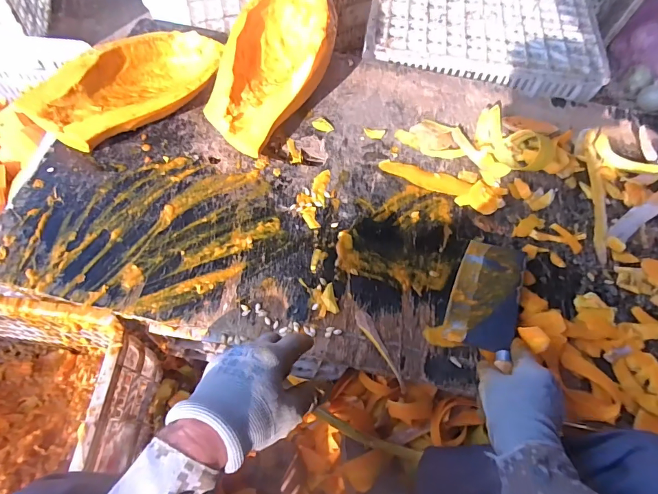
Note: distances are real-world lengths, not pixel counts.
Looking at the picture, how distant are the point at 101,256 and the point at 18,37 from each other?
0.935 metres

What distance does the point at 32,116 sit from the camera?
1.858 feet

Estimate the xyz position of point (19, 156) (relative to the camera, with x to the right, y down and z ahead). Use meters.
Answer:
(-0.629, -0.184, 0.723)

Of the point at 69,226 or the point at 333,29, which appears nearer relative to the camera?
the point at 69,226

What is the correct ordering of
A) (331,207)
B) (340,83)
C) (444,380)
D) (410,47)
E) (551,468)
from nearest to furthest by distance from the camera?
1. (551,468)
2. (444,380)
3. (331,207)
4. (340,83)
5. (410,47)

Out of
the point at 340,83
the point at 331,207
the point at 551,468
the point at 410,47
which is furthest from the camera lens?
the point at 410,47

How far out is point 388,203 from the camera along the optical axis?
63.2 cm

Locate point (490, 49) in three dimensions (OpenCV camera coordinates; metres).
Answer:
(0.354, -0.439, 0.890)

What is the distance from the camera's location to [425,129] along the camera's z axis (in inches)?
27.92

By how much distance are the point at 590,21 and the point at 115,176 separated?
109.5 cm

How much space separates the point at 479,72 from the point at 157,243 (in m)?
0.760

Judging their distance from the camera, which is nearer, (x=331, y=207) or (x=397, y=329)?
(x=397, y=329)

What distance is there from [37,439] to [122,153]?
1.638 feet

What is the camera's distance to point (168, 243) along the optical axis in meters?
0.547

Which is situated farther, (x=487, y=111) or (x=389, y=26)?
(x=389, y=26)

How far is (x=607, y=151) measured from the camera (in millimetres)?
719

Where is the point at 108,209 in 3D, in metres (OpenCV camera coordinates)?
(-0.341, -0.058, 0.560)

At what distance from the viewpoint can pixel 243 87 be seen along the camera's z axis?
2.165 ft

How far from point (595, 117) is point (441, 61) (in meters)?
0.319

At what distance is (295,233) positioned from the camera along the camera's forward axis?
0.582 meters

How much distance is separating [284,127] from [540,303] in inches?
19.43

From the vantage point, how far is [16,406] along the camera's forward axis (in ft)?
2.131

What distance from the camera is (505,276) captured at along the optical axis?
0.561 m
